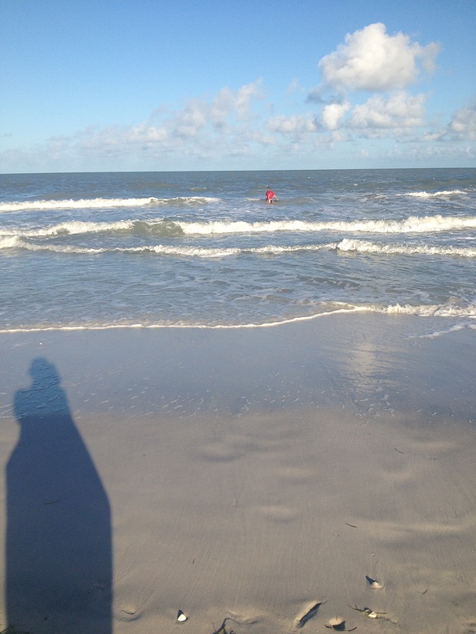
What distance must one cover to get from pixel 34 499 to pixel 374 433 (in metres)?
2.72

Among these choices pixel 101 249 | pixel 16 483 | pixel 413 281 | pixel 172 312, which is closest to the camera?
pixel 16 483

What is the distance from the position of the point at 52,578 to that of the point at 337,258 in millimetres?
10852

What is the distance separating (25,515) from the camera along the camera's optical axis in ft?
9.88

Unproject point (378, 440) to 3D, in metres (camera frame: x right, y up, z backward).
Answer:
(1.18, -1.04, -3.83)

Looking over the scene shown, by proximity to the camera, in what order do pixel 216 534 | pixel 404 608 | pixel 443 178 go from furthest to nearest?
pixel 443 178 → pixel 216 534 → pixel 404 608

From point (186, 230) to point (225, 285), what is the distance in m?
9.91

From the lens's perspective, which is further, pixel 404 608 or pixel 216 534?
pixel 216 534

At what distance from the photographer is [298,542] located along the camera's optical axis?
8.99 ft

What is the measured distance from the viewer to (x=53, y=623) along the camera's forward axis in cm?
229

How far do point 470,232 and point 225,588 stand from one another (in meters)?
17.6

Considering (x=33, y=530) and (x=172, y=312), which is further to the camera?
(x=172, y=312)

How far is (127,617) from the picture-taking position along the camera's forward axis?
2.30 meters

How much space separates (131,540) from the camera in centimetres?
277

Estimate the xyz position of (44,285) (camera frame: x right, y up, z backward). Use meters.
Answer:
(-4.03, 0.66, -9.45)

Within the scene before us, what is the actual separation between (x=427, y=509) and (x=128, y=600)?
195cm

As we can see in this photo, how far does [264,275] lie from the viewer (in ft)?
33.5

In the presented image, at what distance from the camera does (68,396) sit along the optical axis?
15.4 ft

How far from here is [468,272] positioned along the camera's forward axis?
33.8 feet

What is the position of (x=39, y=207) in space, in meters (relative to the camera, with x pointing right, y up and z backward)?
(-12.93, 7.14, -29.61)

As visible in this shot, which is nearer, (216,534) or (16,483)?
(216,534)

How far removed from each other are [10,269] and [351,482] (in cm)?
1043

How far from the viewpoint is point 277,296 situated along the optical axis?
8.43 metres
